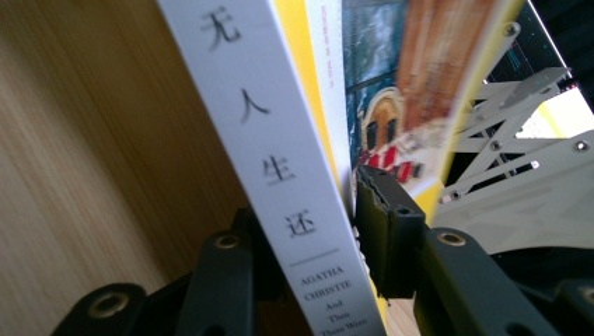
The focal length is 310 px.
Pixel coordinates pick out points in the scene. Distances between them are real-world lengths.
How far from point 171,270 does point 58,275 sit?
0.029m

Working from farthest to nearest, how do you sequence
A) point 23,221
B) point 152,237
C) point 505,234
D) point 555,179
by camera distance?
point 505,234, point 555,179, point 152,237, point 23,221

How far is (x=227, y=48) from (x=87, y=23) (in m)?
0.093

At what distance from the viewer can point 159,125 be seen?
4.45 inches

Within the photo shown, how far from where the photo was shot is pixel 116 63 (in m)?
0.110

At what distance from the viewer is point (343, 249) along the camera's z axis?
63 mm

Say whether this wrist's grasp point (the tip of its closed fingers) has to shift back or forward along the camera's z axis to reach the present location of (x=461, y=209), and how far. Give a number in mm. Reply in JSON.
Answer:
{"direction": "forward", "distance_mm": 186}

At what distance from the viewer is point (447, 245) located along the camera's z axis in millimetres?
66

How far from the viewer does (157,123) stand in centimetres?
11.3

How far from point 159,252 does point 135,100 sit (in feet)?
0.182

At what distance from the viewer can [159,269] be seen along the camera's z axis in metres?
0.091

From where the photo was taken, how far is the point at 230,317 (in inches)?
1.97

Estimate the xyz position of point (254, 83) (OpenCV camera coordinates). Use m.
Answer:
(-0.007, -0.014, 0.050)

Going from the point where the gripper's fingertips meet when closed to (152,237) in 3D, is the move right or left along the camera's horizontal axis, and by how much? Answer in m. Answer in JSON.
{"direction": "left", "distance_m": 0.053}

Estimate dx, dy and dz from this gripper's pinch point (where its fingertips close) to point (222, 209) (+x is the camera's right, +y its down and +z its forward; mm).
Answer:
(-38, 10, 8)

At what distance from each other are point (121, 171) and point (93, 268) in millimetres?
30

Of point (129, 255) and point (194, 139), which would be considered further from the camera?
point (194, 139)

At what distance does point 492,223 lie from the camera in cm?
28.5

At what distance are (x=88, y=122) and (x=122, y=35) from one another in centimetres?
4.5

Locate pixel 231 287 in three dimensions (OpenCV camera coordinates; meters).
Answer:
(-0.012, 0.022, 0.057)

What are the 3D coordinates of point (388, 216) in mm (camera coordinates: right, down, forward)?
(23, 12, 74)

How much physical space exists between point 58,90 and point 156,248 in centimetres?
5.6

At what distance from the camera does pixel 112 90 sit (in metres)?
0.104

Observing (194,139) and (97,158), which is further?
(194,139)

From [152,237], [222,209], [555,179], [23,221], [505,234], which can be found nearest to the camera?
[23,221]

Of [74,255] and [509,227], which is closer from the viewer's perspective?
[74,255]

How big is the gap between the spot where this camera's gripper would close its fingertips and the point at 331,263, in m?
0.051
